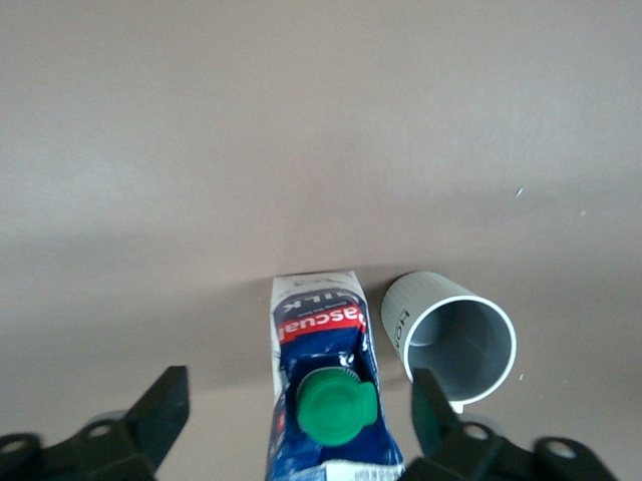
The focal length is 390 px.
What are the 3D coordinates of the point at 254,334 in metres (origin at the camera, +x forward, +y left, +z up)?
(0.363, 0.065, -0.084)

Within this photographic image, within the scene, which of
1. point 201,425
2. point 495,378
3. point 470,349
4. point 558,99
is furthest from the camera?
point 201,425

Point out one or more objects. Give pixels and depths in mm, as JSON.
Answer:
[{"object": "cup", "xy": [456, 342], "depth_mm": 337}, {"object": "milk", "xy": [319, 346], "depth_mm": 208}]

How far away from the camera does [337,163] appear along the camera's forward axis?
0.34m

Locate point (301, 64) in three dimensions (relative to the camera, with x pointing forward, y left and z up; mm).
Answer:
(330, 19, 154)

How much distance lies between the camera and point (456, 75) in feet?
1.11

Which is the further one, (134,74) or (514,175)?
(514,175)

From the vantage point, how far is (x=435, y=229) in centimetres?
35.7

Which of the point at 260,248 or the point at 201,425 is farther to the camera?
the point at 201,425

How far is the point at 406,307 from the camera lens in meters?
0.29

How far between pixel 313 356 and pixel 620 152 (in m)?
0.35

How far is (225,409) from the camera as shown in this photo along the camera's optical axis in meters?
0.37

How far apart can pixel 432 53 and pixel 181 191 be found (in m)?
0.25

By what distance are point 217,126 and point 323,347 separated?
0.22 m

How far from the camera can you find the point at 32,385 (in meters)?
0.36

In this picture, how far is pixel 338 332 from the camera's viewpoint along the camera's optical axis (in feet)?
0.70

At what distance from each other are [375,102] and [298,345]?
22.7 centimetres

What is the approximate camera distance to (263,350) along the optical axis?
14.39 inches
